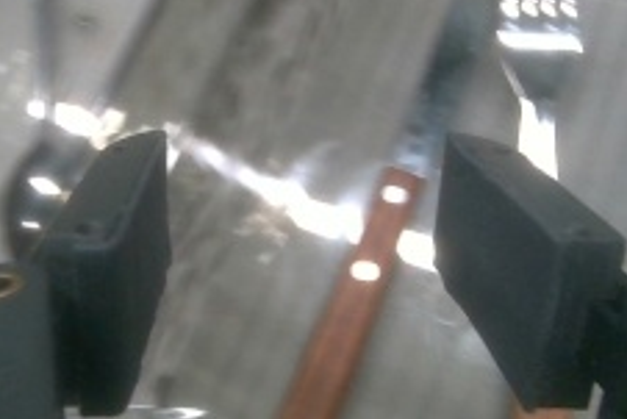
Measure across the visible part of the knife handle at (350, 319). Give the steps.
True span ≈ 1.5 cm
Opposite edges: (326, 310), (370, 328)
Apparent span = √((370 − 326)² + (328 − 310)²) = 48 px
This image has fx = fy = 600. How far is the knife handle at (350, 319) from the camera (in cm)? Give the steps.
Distance = focal length × true span / apparent span = 600 × 1.5 / 48 = 18.8 cm
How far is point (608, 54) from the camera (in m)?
0.216
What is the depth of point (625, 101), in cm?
20.8
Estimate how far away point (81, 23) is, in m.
0.268
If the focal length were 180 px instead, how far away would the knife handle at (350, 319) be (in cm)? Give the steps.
Distance = focal length × true span / apparent span = 180 × 1.5 / 48 = 5.6 cm
